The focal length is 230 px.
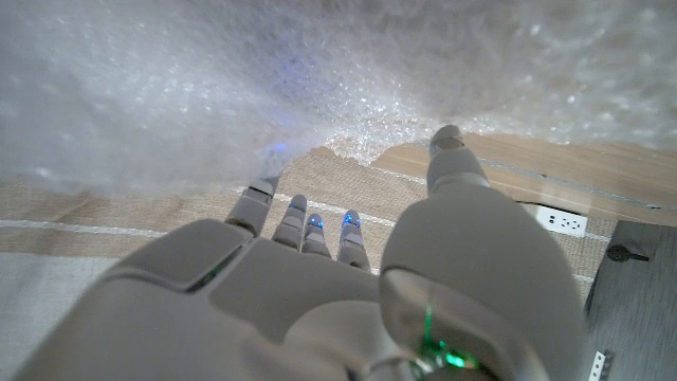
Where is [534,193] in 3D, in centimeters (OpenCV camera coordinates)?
(31.6, -0.9, 38.7)

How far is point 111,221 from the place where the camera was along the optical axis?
0.456m

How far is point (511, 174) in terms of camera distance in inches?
11.55

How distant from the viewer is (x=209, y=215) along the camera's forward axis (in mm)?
485

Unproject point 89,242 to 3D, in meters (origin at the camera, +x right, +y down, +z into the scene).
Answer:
(-0.489, 0.078, 0.454)

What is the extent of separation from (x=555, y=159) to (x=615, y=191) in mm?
133

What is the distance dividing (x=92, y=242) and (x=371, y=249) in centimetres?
55.9

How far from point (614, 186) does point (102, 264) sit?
2.603ft

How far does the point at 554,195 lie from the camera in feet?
1.199

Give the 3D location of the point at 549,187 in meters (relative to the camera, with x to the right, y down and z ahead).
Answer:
(0.280, -0.014, 0.319)

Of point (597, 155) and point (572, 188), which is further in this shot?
point (572, 188)

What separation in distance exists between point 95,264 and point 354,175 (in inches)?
21.23

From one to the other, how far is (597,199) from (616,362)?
68.33 inches

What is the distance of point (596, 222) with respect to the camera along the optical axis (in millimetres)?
578

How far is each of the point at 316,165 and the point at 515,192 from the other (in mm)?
379

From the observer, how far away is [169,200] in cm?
47.0

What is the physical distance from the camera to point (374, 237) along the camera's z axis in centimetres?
54.5

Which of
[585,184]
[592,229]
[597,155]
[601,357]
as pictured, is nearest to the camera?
[597,155]

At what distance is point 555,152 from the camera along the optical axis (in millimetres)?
185

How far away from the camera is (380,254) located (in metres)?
0.550

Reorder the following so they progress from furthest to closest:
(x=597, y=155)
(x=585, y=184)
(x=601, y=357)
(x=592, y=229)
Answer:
(x=601, y=357) → (x=592, y=229) → (x=585, y=184) → (x=597, y=155)
